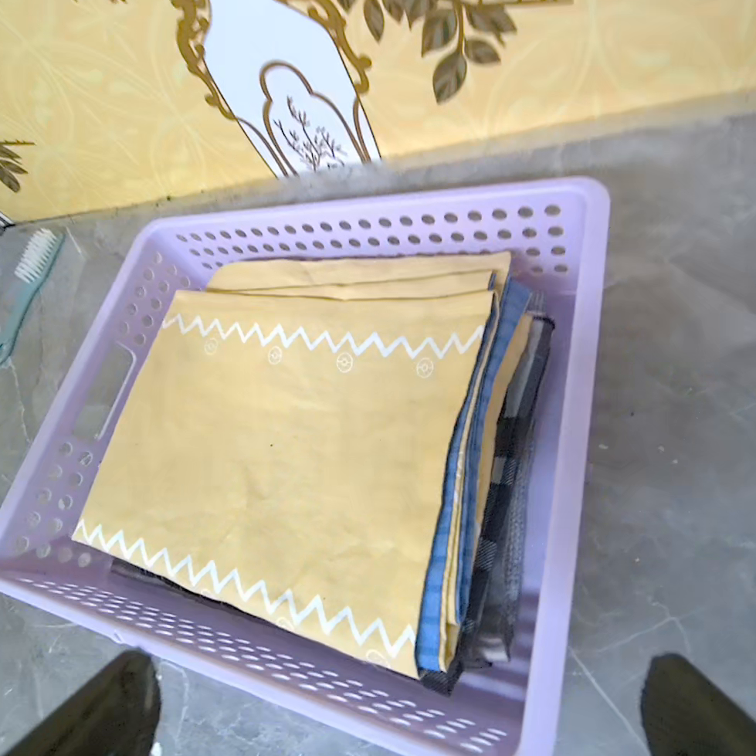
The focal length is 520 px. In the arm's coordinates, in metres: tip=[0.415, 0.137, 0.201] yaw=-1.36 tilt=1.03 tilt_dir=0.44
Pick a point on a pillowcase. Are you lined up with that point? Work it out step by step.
Pillowcase: pixel (299, 463)
Spot straight below the gripper: (533, 696)
Gap right in the image ≈ -0.106 m
Gap up in the image ≈ 0.105 m
Image right, in the arm's axes = (cos(yaw), sin(yaw)) = (cos(-1.36), sin(-1.36)) = (0.209, -0.978)
Image up, in the arm's axes = (-sin(yaw), cos(yaw)) = (0.978, 0.209)
Move = gap right × image right + gap up × image up = -0.106 × (0.209, -0.978) + 0.105 × (0.978, 0.209) = (0.081, 0.126) m
Target = tip + move = (0.415, 0.137) + (0.081, 0.126) = (0.496, 0.263) m
Distance to move = √(0.081² + 0.126²) = 0.150 m
Lined up (within 0.02 m)? 0.150 ≥ 0.02, so no
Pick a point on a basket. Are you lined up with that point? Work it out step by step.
Basket: pixel (574, 398)
Spot straight below the gripper: (533, 696)
Gap right in the image ≈ 0.042 m
Gap up in the image ≈ 0.104 m
Image right, in the arm's axes = (cos(yaw), sin(yaw)) = (cos(-1.36), sin(-1.36)) = (0.209, -0.978)
Image up, in the arm's axes = (-sin(yaw), cos(yaw)) = (0.978, 0.209)
Move = gap right × image right + gap up × image up = 0.042 × (0.209, -0.978) + 0.104 × (0.978, 0.209) = (0.110, -0.019) m
Target = tip + move = (0.415, 0.137) + (0.110, -0.019) = (0.525, 0.118) m
Distance to move = √(0.110² + (-0.019)²) = 0.112 m
Lined up (within 0.02 m)? 0.112 ≥ 0.02, so no
